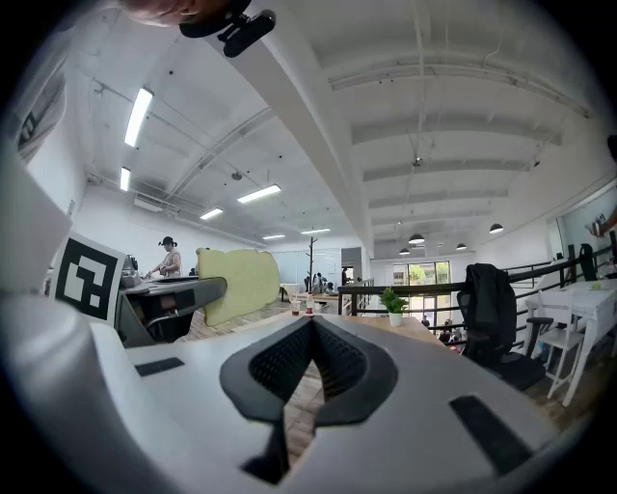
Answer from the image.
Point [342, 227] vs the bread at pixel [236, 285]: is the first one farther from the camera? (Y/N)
Y
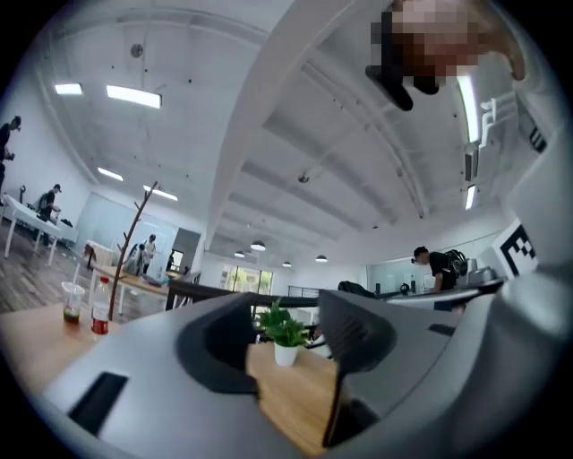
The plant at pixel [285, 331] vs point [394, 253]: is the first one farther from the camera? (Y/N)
N
